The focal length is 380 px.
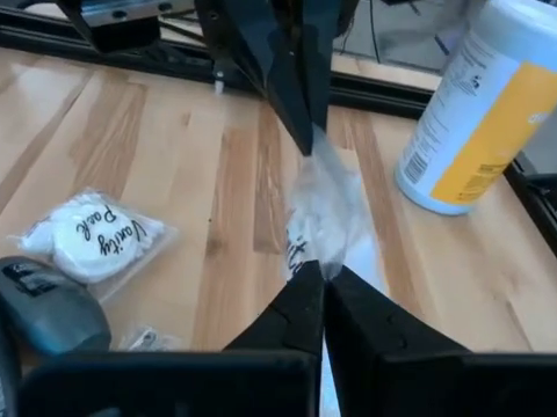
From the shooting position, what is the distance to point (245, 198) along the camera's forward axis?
1.322 feet

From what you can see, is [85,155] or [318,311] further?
[85,155]

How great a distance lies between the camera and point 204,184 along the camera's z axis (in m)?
0.406

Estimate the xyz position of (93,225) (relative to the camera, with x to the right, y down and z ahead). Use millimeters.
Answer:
(-148, 14, 304)

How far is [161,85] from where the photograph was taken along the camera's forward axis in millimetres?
520

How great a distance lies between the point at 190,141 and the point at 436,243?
30.5 centimetres

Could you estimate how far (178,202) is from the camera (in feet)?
1.252

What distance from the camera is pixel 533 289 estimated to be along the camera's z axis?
39.5 centimetres

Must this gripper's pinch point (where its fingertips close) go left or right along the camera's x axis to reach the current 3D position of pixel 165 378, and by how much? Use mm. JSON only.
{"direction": "left", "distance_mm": 24}

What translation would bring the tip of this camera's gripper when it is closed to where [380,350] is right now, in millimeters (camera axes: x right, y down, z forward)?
(3, 4, -49)

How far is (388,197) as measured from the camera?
45.1cm

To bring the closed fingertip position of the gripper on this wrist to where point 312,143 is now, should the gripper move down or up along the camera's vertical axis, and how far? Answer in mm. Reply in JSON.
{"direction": "up", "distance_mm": 47}

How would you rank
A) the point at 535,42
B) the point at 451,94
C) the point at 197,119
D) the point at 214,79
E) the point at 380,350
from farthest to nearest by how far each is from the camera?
the point at 214,79 → the point at 197,119 → the point at 451,94 → the point at 535,42 → the point at 380,350

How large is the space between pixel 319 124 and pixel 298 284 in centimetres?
9.1

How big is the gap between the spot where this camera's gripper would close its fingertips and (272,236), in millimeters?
266

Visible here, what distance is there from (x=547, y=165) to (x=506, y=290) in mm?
2553

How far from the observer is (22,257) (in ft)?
0.941

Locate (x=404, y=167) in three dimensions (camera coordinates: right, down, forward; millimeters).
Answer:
(153, -50, 455)

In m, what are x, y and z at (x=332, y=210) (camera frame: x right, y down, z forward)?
(0.019, 0.001, 0.133)

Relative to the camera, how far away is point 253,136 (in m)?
0.482

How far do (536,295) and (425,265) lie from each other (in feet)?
0.406

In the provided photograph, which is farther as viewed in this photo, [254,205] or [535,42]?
[254,205]

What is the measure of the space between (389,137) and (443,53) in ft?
10.725

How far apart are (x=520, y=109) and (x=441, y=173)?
3.83 inches

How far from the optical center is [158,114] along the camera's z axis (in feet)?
1.552

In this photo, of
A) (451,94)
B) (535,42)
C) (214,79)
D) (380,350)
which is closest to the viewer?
(380,350)
